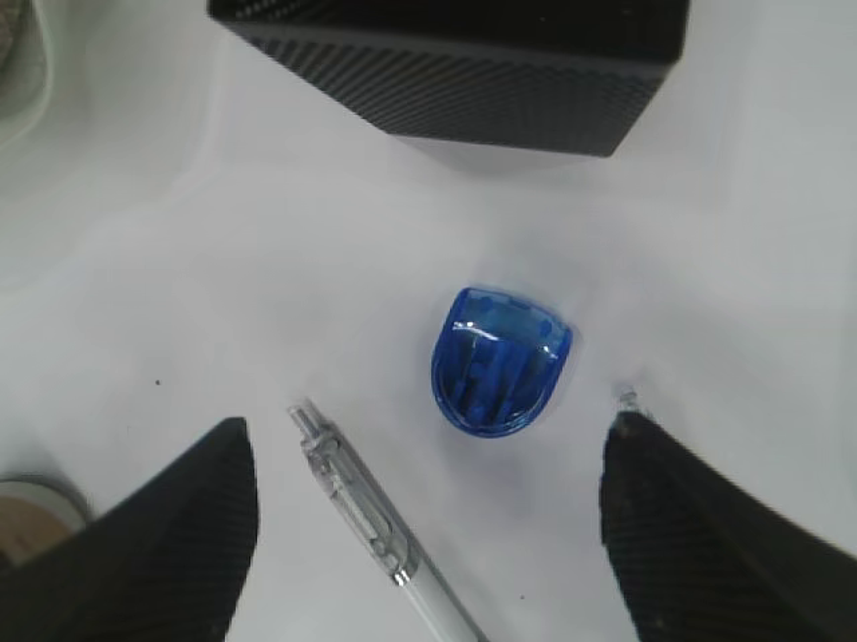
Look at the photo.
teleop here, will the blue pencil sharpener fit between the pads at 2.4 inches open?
Yep
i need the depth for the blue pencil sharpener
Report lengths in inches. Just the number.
7.4
